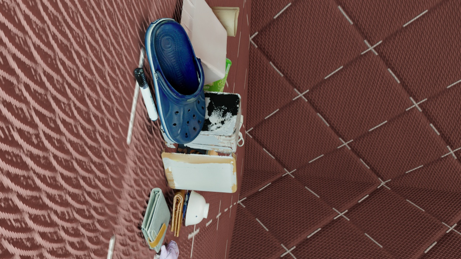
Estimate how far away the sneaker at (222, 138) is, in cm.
97.6
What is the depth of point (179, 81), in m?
0.598
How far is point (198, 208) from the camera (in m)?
1.062
